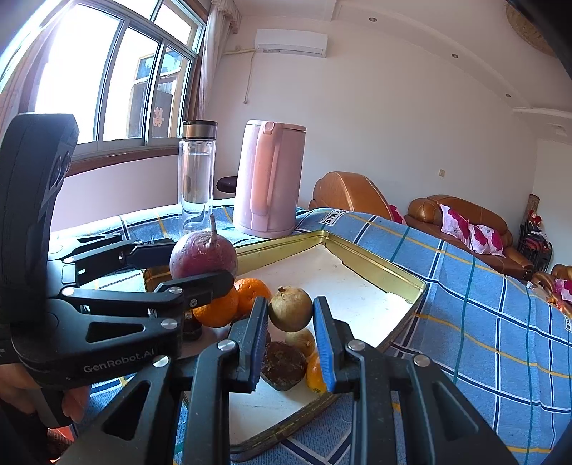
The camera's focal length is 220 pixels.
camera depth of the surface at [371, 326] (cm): 22.8
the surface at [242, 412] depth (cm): 12.3
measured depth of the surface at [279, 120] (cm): 212.5
